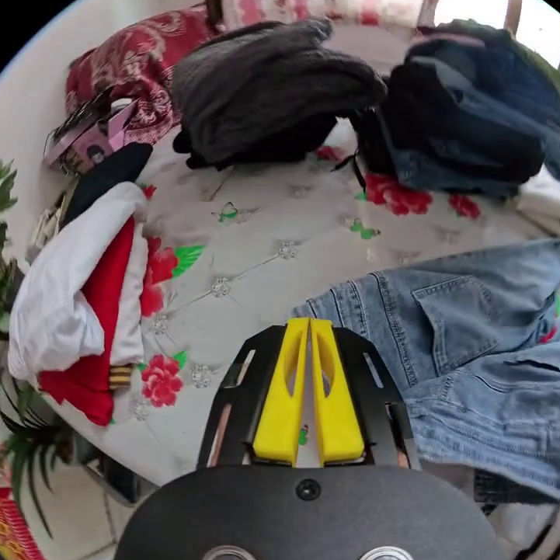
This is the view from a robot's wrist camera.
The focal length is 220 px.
From the camera's point of view, which is nearer: point (316, 175) or point (196, 443)?
(1) point (316, 175)
(2) point (196, 443)
2

In terms of distance to the camera, which is greater: point (306, 462) or point (412, 190)?
(1) point (306, 462)
(2) point (412, 190)
2

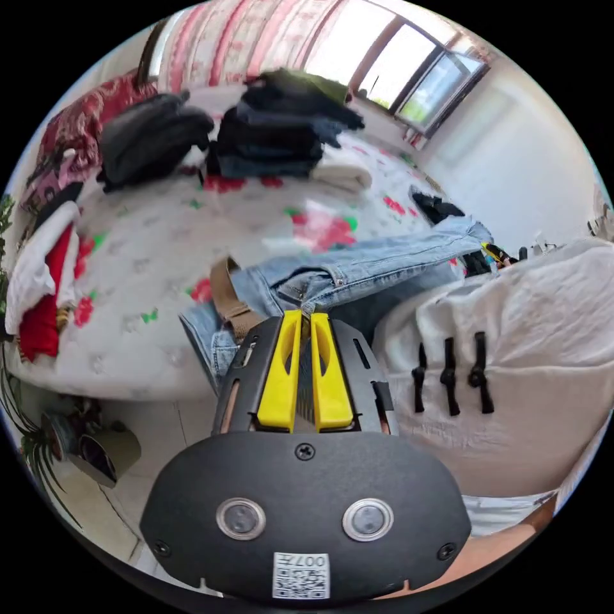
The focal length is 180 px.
From the camera's point of view, which is nearer: point (338, 155) or point (166, 391)?
(1) point (166, 391)
(2) point (338, 155)
1

In terms of distance to the camera, which is greater: point (187, 370) or point (398, 211)?
(1) point (187, 370)
(2) point (398, 211)
2

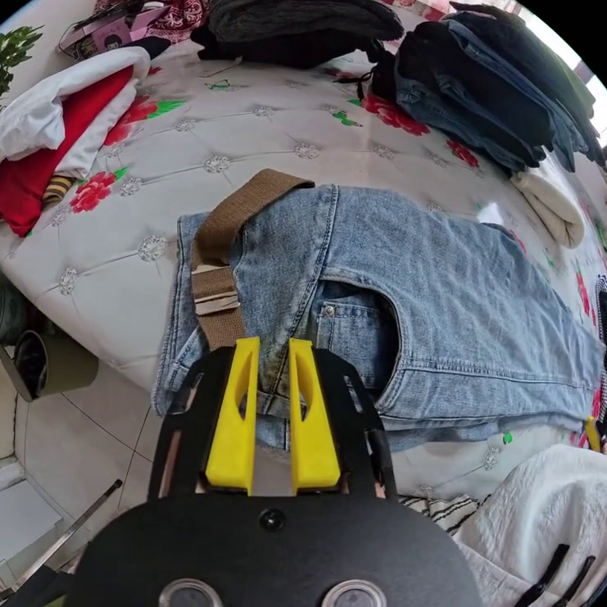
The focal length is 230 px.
From the camera's point of view, which is nearer: point (339, 260) or point (408, 387)?
(1) point (339, 260)
(2) point (408, 387)
2

In terms of distance to the camera, which is greater: point (245, 152) or point (117, 279)?
(1) point (117, 279)
(2) point (245, 152)
2

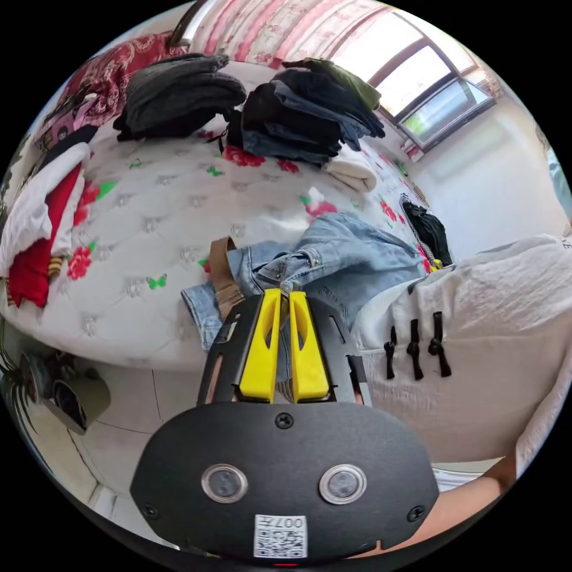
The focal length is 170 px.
From the camera's point of view, which is nearer: point (152, 205) or point (384, 212)?
(1) point (152, 205)
(2) point (384, 212)
1

In terms of distance to the camera, which is greater: point (314, 186) or point (172, 251)?
(1) point (172, 251)
(2) point (314, 186)
2

